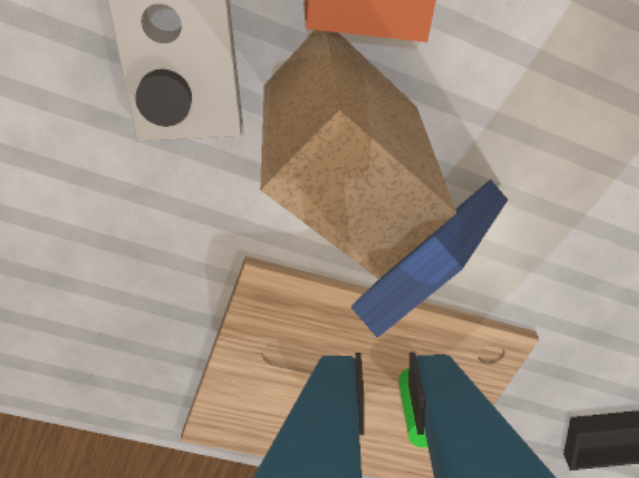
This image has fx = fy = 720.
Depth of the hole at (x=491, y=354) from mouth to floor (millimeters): 3 mm
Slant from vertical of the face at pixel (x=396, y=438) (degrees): 90°
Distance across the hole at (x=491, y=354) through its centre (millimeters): 18 mm
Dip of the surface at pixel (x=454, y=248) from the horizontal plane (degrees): 89°
